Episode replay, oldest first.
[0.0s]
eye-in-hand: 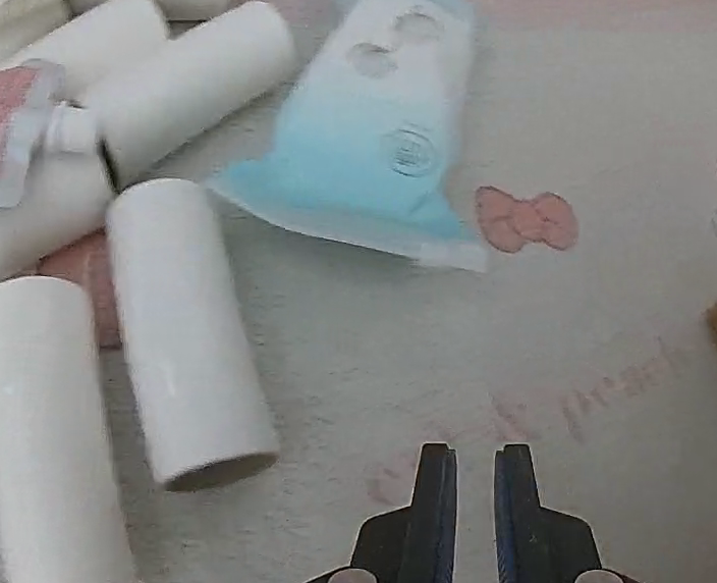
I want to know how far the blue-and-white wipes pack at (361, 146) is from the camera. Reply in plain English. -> The blue-and-white wipes pack at (361, 146) sits about 9.6 inches away.
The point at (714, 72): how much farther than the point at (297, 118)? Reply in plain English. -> The point at (714, 72) sits 6.8 inches further back.
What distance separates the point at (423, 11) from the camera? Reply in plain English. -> Its depth is about 11.2 inches.
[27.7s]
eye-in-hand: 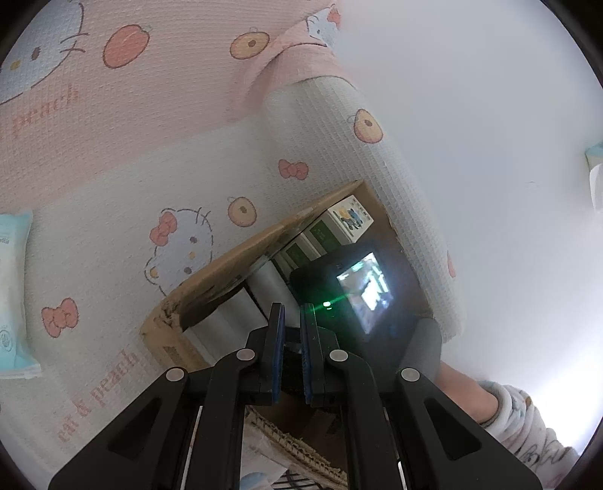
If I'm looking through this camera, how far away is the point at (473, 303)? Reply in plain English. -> It's about 16.7 inches away.
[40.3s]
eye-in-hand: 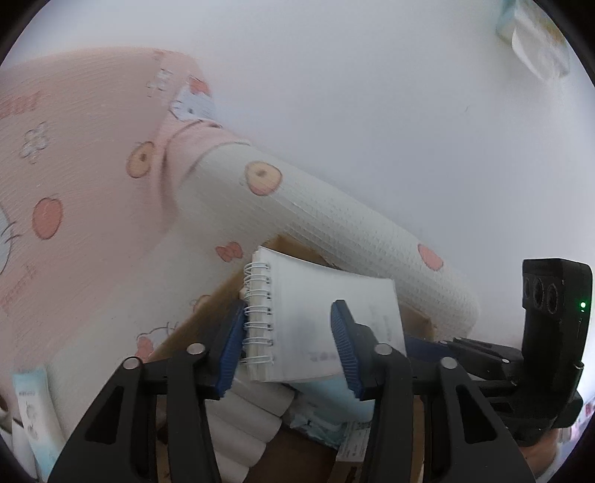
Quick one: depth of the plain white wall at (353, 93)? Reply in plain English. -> Its depth is about 12.8 inches.
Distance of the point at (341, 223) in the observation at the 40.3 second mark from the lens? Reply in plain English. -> I'd say 12.2 inches.
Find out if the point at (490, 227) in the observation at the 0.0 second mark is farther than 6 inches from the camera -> yes
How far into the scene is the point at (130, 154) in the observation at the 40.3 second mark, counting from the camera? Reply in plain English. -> Looks like 12.3 inches.
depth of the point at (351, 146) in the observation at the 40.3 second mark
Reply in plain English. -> The depth is 14.4 inches.
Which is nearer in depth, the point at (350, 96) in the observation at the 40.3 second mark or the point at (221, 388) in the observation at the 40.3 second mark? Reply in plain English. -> The point at (221, 388) in the observation at the 40.3 second mark is closest.
